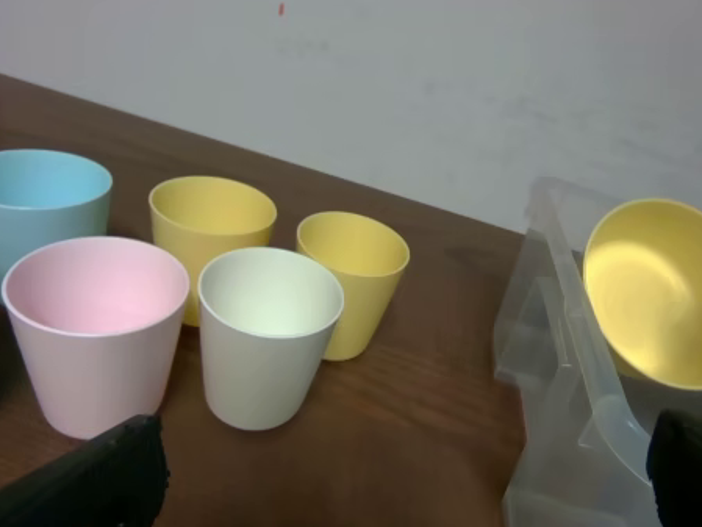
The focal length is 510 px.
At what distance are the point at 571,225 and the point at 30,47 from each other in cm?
66.8

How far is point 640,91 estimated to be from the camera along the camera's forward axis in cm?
50.8

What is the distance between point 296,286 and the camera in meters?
0.306

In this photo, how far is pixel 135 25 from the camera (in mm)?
608

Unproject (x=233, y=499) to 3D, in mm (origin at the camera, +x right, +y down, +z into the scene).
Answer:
(-58, 119, 261)

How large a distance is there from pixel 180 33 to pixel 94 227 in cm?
37.3

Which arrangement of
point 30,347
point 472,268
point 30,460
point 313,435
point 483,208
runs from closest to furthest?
point 30,347 < point 30,460 < point 313,435 < point 472,268 < point 483,208

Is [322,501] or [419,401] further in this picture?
[419,401]

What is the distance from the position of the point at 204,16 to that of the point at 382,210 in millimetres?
296

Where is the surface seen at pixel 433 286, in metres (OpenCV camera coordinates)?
(0.078, 0.022, 0.473)

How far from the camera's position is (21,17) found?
637 mm

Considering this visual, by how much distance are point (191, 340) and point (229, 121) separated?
371 millimetres

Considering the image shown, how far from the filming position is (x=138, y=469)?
90 mm

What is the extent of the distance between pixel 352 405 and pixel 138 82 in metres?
0.514

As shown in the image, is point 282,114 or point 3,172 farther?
point 282,114

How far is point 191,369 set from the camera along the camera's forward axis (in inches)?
12.86

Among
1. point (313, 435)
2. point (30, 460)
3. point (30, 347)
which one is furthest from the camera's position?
point (313, 435)

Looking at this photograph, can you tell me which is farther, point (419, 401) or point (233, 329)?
point (419, 401)

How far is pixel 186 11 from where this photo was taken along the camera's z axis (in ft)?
1.922

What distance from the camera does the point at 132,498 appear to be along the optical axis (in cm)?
8.8

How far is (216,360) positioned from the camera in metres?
0.264

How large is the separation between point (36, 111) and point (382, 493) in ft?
1.896

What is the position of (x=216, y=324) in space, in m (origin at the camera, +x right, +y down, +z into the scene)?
(-0.063, 0.029, 0.246)
